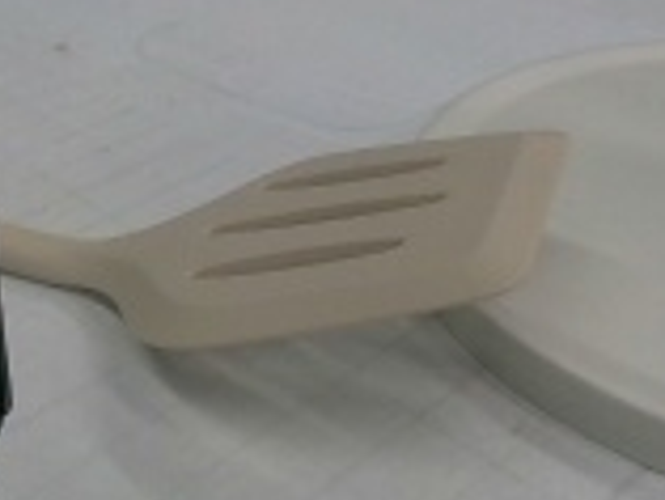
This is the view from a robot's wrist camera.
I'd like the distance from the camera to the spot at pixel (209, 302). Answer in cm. 18.2 cm
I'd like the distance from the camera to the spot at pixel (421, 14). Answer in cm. 39.7 cm
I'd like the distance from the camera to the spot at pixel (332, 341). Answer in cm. 21.3 cm
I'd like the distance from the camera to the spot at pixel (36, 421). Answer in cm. 19.3 cm
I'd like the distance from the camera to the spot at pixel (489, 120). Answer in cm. 28.1 cm
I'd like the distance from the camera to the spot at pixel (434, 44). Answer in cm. 36.7 cm
